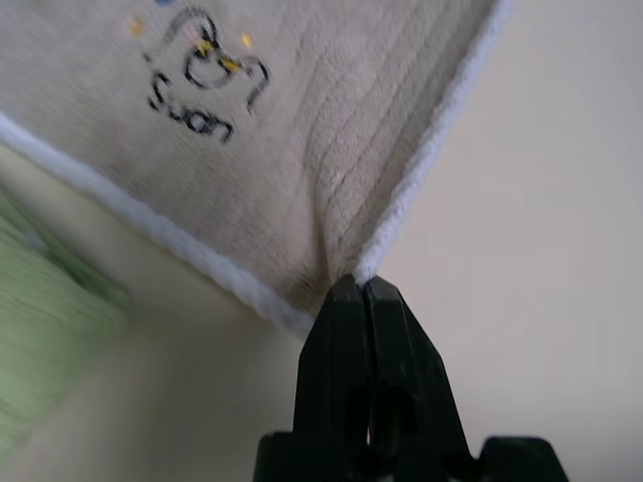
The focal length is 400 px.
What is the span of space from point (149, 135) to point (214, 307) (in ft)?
0.292

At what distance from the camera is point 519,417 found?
20.7 centimetres

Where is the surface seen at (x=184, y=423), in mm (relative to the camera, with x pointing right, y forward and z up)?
(-61, 176, -80)

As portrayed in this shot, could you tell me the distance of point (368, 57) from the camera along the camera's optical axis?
0.207 metres

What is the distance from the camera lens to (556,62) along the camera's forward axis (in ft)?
0.747

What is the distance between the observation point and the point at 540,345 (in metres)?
0.213

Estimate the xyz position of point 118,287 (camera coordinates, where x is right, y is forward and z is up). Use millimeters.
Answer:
(-88, 171, -19)

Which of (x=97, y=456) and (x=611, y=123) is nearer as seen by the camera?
(x=97, y=456)

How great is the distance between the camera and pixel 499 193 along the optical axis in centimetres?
21.5

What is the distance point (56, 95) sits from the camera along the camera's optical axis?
7.25 inches

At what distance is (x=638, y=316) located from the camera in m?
0.226

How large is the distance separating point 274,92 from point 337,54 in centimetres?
3.9

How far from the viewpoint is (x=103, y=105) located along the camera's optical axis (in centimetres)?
18.7

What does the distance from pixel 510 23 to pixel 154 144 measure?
20.3cm

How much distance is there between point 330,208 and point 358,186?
0.018 m

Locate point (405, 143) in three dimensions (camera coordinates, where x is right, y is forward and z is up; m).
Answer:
(0.044, 0.206, 0.052)

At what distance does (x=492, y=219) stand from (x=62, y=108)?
220mm

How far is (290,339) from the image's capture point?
187 mm

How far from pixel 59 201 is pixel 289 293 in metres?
0.108
